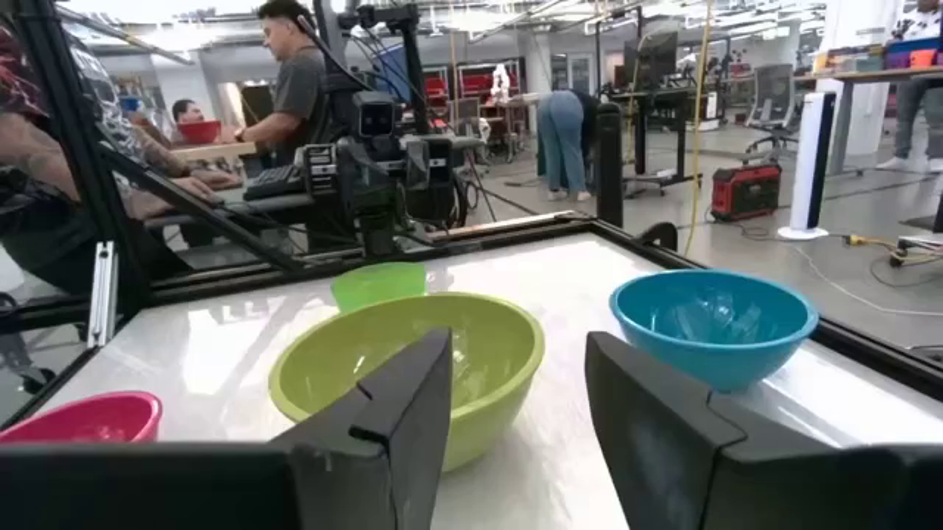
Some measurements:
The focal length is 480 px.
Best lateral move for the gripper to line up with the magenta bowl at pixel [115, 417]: left.
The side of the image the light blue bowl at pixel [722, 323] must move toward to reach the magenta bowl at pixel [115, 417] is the left.
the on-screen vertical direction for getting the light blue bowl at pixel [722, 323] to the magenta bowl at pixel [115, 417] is down
